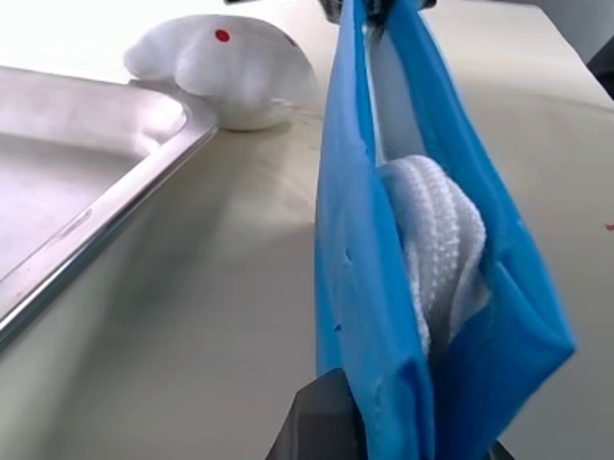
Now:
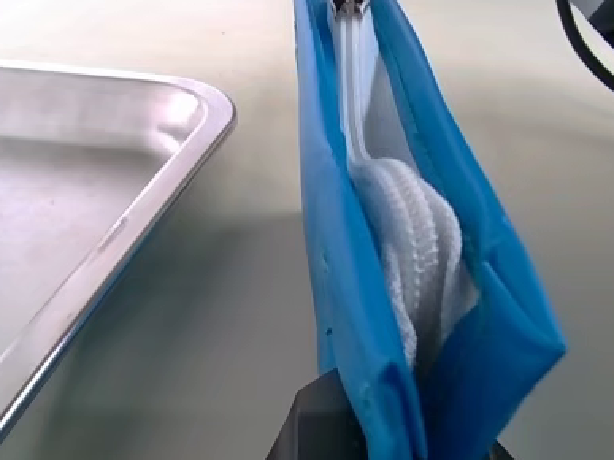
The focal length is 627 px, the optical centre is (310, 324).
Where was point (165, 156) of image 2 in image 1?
[144, 157]
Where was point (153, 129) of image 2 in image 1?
[138, 133]
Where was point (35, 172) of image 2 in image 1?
[20, 167]
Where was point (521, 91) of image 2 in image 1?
[507, 121]
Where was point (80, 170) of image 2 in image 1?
[64, 168]
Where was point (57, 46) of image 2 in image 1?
[61, 53]
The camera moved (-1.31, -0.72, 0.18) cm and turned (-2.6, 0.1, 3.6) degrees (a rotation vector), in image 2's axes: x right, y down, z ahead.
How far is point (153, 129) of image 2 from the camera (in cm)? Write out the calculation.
Same point in image 1: (138, 133)
Lens distortion: small
Without the rotation = (138, 133) rotated by (2.6, -0.1, -3.6) degrees = (122, 113)
Disparity in x = 122 − 153 = -31 px
Pixels from centre = 122 − 310 = -188 px
Depth = (focal length × move right − pixels from centre × move ahead) ÷ disparity = (627 × (-1.31) − (-188) × 0.18) ÷ (-31) = (-821.37 − (-33.84)) ÷ (-31) = -787.53 ÷ (-31) = 25.4 cm
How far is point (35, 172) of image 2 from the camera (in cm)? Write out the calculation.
Same point in image 1: (20, 167)
Lens distortion: small
Without the rotation = (20, 167) rotated by (2.6, -0.1, -3.6) degrees = (5, 155)
Disparity in x = 5 − 35 = -30 px
Pixels from centre = 5 − 310 = -305 px
Depth = (focal length × move right − pixels from centre × move ahead) ÷ disparity = (627 × (-1.31) − (-305) × 0.18) ÷ (-30) = (-821.37 − (-54.9)) ÷ (-30) = -766.47 ÷ (-30) = 25.5 cm
